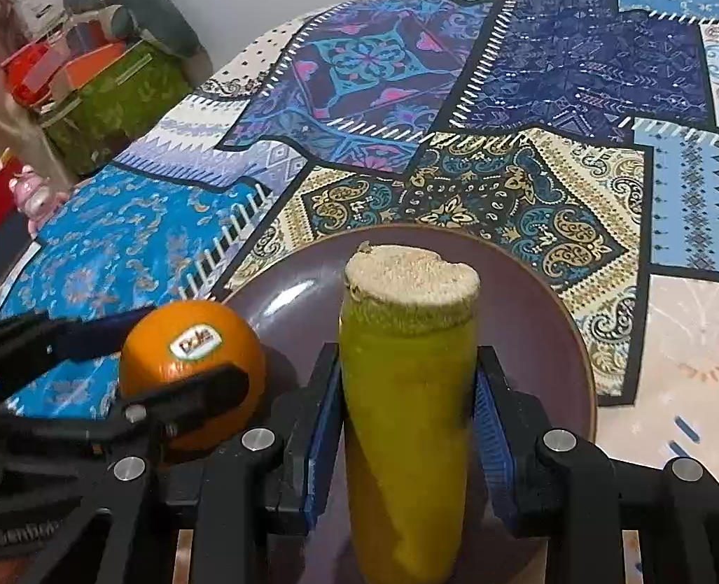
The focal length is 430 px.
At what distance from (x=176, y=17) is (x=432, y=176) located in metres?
1.389

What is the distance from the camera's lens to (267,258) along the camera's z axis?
0.891 ft

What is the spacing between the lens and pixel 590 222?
8.51 inches

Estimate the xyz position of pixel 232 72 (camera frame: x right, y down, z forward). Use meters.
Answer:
(-0.145, -0.237, 0.420)

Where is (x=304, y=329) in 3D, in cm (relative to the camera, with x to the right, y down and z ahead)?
(-2.8, 1.9, 22.1)

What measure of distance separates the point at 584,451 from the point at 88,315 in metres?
0.315

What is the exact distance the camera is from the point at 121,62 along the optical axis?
1.145 meters

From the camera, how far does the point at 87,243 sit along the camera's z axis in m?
0.313

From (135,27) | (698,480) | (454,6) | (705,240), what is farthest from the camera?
(135,27)

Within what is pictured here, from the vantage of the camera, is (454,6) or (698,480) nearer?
(698,480)

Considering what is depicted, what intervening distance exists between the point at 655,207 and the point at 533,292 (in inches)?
4.53

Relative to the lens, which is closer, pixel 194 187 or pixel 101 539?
pixel 101 539

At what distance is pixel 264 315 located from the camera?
0.229 m

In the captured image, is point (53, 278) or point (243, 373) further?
point (53, 278)

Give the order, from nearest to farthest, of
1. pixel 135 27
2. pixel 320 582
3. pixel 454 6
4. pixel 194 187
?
1. pixel 320 582
2. pixel 194 187
3. pixel 454 6
4. pixel 135 27

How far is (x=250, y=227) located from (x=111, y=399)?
0.147 m

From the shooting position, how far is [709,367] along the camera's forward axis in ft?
0.460

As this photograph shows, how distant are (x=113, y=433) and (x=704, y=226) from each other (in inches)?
11.32

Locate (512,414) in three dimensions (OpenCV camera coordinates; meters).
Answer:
(0.031, 0.026, 0.085)

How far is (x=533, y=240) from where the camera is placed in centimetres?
22.5

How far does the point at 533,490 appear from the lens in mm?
67

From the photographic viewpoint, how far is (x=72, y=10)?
1104 mm

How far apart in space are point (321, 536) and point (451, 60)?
0.378m
